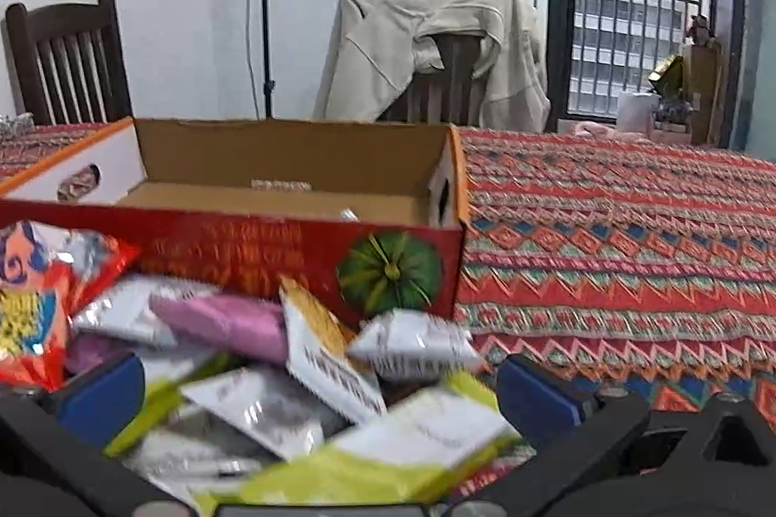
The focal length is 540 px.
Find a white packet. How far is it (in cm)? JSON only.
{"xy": [403, 343], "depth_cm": 24.3}
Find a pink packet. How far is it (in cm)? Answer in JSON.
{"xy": [246, 327], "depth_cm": 24.0}
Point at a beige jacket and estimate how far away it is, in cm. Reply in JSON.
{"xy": [387, 22], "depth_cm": 122.6}
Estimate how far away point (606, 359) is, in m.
0.281
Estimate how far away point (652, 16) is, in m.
3.205
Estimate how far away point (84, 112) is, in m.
1.159
